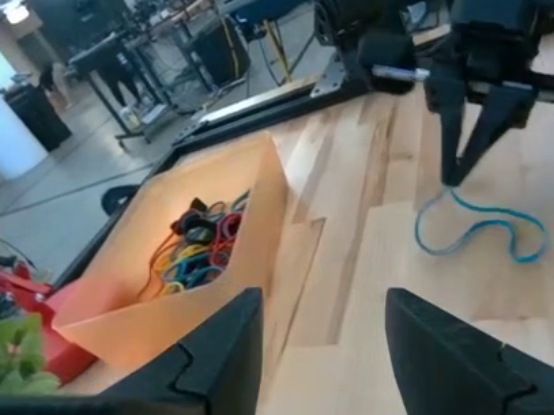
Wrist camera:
[INFO] the orange bin at pixel [125, 329] separation from fingertips: 12 inches.
